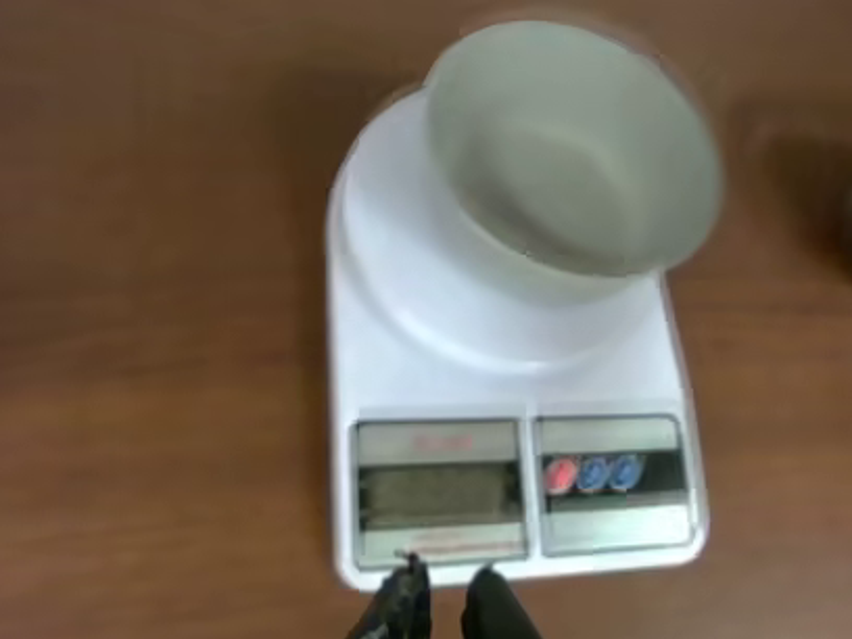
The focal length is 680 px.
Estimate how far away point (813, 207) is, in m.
0.396
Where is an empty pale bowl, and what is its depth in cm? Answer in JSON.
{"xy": [571, 145], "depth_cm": 31.0}
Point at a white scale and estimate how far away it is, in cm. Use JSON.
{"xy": [512, 416], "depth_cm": 27.6}
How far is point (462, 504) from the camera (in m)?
0.262
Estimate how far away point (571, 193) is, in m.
0.301
